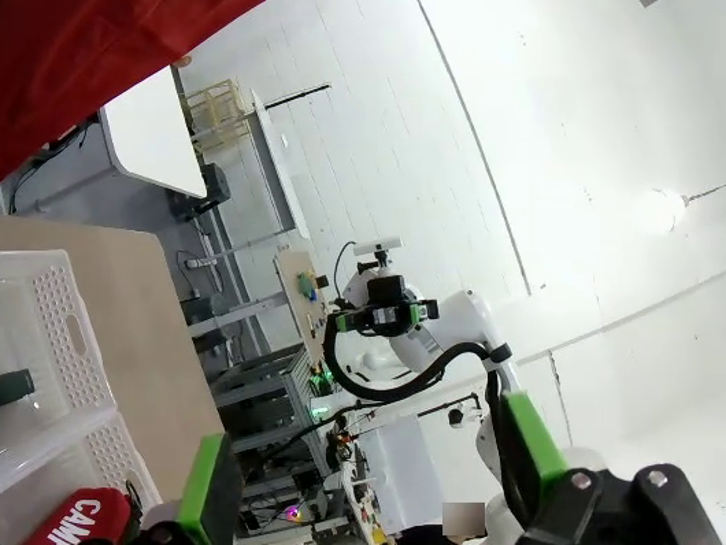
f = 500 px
Can you tell how far point x=228, y=299 is from the camera? Round it.
Answer:
3.7 meters
How far away does point x=703, y=288 sit from the point where this was shot? Round it.
Answer:
3.8 meters
For this image, determine the depth of point x=689, y=274. Round it.
Answer:
3.8 meters
In terms of distance to the camera, which is greater: point x=297, y=408 or point x=249, y=214?
Answer:
point x=249, y=214
What's the 3D distance point x=297, y=408 to point x=249, y=214? Round it.
Answer:
2.0 meters
i need the depth for point x=549, y=115
Round it.
Answer:
3.8 meters
How far is point x=723, y=415 from where the picture was taken? Round it.
Answer:
3.6 meters
